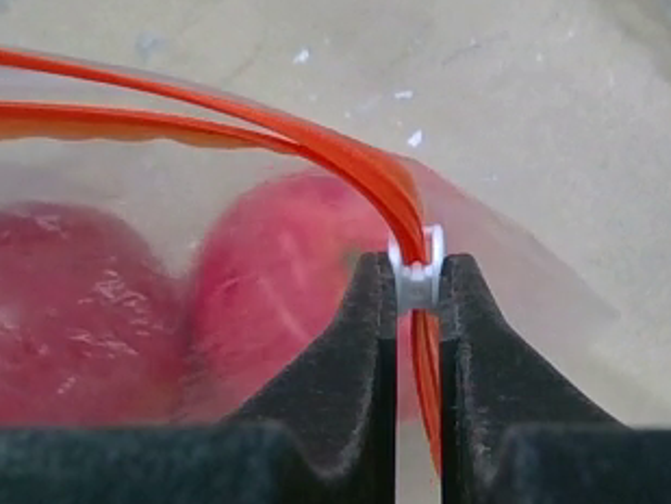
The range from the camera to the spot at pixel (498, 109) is 33.8 centimeters.
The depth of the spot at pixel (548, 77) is 33.3 centimeters.
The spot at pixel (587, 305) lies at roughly 30.3 centimeters from the camera.
